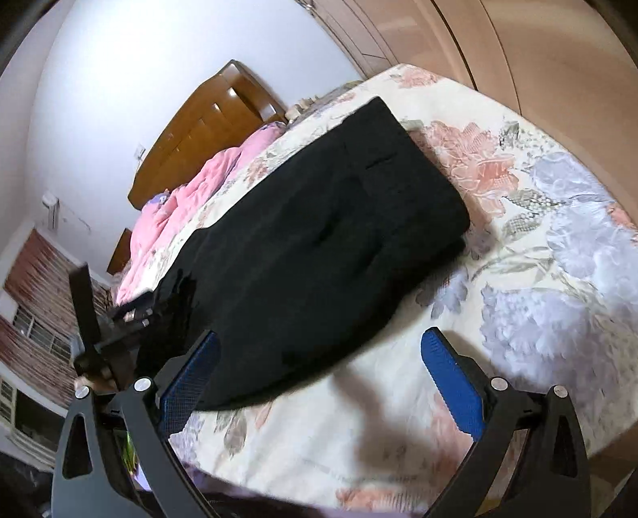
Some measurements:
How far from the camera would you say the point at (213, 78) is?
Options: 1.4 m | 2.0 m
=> 1.4 m
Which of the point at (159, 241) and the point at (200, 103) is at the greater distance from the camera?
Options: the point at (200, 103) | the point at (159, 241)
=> the point at (200, 103)
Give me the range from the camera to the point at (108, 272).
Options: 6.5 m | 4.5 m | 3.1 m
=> 3.1 m
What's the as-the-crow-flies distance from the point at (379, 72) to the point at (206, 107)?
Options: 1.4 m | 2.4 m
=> 1.4 m
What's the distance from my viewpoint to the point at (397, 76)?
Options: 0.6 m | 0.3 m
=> 0.3 m
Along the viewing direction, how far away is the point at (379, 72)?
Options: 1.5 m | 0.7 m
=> 0.7 m
